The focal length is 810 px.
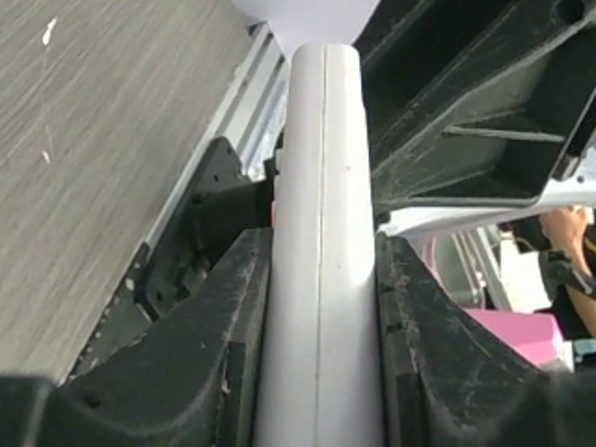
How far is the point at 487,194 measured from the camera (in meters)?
0.237

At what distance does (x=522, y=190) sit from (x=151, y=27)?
1.538ft

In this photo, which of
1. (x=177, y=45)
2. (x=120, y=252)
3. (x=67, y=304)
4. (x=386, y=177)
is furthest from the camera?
(x=177, y=45)

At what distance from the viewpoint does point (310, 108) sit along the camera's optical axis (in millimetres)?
159

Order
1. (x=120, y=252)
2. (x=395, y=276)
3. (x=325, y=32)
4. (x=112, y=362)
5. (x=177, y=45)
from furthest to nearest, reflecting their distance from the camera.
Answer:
1. (x=325, y=32)
2. (x=177, y=45)
3. (x=120, y=252)
4. (x=395, y=276)
5. (x=112, y=362)

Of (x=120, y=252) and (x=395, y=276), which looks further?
(x=120, y=252)

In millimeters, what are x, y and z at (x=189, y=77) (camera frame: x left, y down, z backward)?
(92, -126, -685)

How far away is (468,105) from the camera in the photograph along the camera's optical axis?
0.213m

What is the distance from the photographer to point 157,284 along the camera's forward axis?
568mm

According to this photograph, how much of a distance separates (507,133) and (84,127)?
1.234 ft

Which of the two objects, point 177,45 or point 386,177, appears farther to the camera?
point 177,45

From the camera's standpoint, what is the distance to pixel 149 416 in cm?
7.0

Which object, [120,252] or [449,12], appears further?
[120,252]

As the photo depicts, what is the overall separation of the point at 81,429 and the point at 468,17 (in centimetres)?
20.7

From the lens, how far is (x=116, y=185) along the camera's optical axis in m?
0.559

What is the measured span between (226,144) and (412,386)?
2.050ft

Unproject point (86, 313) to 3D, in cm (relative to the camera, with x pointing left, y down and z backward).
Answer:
(12.8, 5.4, -50.5)

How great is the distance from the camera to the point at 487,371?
0.081 metres

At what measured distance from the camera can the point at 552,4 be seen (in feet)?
0.679

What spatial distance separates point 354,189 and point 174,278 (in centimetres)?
45.9

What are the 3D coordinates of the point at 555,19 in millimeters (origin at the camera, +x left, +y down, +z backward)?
(-69, -54, -207)

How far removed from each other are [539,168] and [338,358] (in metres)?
0.158

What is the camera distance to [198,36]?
2.348 ft
